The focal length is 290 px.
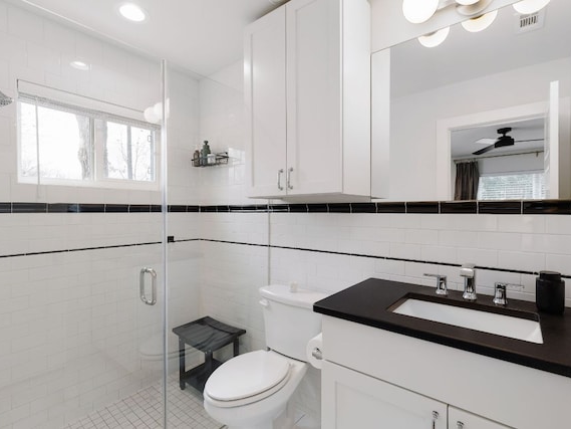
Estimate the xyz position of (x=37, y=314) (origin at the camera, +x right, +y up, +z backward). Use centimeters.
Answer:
(-143, -58, -170)

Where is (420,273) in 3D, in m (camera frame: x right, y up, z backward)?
(0.68, -0.30, -1.42)

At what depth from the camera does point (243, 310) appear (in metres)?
2.15

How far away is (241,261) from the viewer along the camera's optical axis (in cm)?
219

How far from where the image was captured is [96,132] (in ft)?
6.26

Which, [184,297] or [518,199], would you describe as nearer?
[518,199]

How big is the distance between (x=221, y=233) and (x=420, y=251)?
142 cm

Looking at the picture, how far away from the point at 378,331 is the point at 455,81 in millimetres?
1181

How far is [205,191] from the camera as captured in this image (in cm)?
215

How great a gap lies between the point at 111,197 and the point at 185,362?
1206mm

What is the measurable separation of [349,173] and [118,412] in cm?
211

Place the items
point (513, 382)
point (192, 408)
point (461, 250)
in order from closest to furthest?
1. point (513, 382)
2. point (461, 250)
3. point (192, 408)

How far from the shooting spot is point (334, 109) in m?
1.35

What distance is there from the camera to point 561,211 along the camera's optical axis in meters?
1.10

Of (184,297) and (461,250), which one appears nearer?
(461,250)

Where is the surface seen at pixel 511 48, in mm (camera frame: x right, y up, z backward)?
(960, 703, -1193)

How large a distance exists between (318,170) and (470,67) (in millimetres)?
826

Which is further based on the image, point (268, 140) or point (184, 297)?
point (184, 297)

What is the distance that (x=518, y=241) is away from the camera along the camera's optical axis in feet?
3.89

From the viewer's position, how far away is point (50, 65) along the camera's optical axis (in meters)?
1.74

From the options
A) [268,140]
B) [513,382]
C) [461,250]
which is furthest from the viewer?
[268,140]

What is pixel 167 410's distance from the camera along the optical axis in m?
1.86

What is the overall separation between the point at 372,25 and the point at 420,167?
0.81 metres
